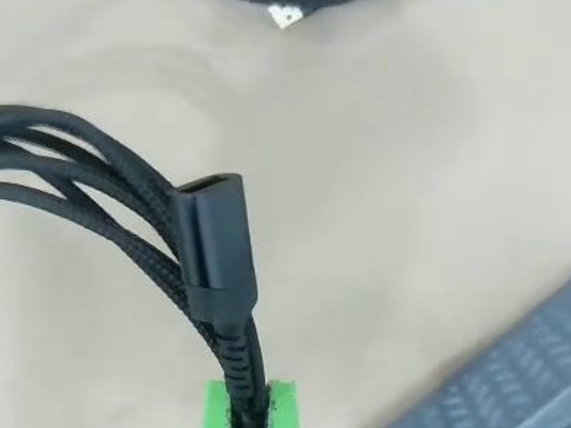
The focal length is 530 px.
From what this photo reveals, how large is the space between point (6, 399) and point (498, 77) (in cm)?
35.6

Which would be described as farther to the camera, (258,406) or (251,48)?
(251,48)

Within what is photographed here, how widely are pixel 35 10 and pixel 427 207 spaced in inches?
9.12

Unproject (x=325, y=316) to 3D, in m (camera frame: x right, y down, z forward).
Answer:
(0.022, 0.057, 0.291)

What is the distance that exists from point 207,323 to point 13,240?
20.8 centimetres

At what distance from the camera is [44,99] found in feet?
0.837

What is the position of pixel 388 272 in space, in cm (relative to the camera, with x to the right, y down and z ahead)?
(5.6, 3.2, 28.5)

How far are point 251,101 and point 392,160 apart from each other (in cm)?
7.7

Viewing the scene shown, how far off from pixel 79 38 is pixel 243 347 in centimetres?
20.0

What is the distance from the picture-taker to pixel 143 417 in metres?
0.308

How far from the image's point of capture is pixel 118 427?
1.016ft

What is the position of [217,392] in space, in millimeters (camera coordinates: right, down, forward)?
(-18, 46, 131)

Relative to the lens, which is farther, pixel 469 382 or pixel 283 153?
pixel 469 382

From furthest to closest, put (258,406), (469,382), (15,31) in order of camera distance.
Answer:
(469,382)
(15,31)
(258,406)

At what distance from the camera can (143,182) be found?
12.7 centimetres

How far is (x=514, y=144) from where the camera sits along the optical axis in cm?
26.6

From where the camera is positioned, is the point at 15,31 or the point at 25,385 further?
the point at 25,385

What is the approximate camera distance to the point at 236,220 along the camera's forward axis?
11.1 centimetres

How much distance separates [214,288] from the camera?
112mm

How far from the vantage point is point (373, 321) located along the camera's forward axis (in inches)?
11.53

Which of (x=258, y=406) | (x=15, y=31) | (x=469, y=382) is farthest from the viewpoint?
(x=469, y=382)

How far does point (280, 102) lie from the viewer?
0.852 ft

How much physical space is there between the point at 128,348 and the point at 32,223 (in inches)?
3.59
